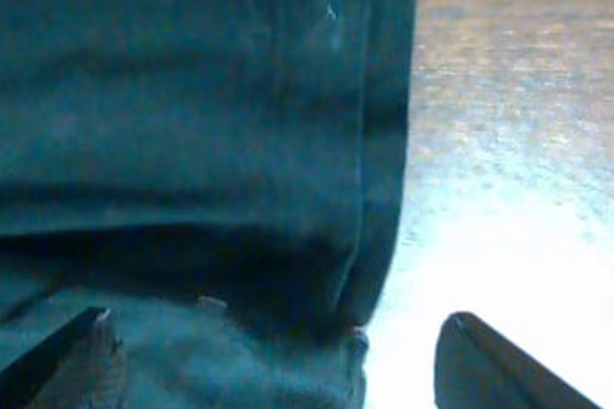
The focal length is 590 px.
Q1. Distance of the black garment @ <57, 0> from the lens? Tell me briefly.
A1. Roughly 152 millimetres.

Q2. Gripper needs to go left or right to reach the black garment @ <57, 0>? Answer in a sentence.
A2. That's left.

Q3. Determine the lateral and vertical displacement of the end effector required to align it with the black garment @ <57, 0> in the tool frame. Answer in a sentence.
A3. Shift 57 millimetres to the left and 37 millimetres up.

